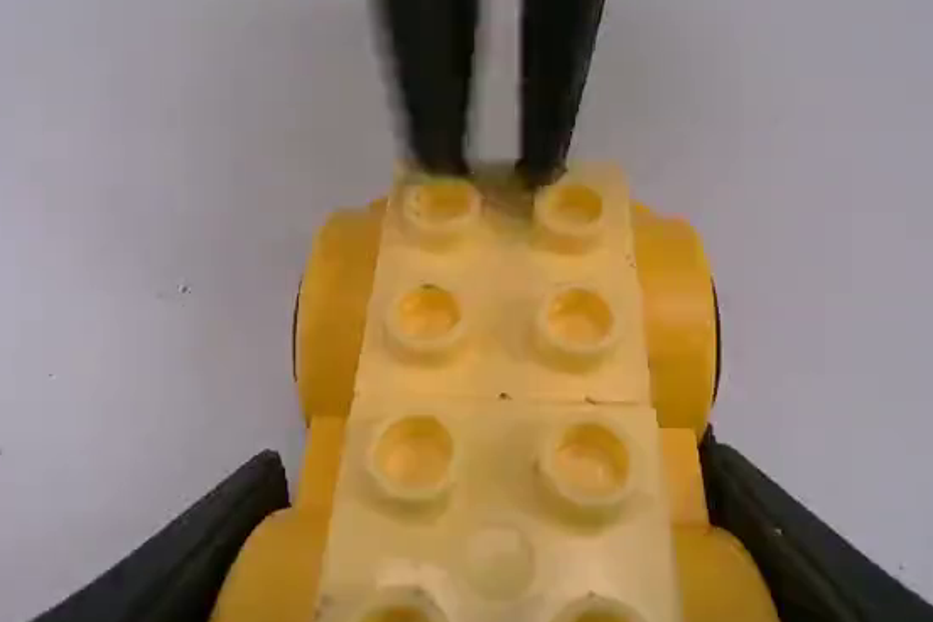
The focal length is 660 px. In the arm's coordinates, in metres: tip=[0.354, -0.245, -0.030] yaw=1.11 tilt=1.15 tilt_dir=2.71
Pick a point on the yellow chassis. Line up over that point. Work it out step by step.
Yellow chassis: pixel (500, 417)
Where the gripper would land: (492, 484)
Offset right in the picture ≈ 0.004 m
Offset up in the picture ≈ -0.006 m (measured in the arm's xy plane; from this camera angle, the point appears above the landing spot)
Picture right, in the arm's axes = (cos(yaw), sin(yaw)) = (cos(1.11), sin(1.11)) = (0.445, 0.896)
Picture up, in the arm's axes = (-sin(yaw), cos(yaw)) = (-0.896, 0.445)
Move = offset right × picture right + offset up × picture up = 0.004 × (0.445, 0.896) + (-0.006) × (-0.896, 0.445) = (0.007, 0.001) m
Goal = tip + move = (0.354, -0.245) + (0.007, 0.001) = (0.361, -0.244) m
Distance to move = √(0.007² + 0.001²) = 0.007 m
Lined up before moving (within 0.02 m)? 0.007 < 0.02, so yes
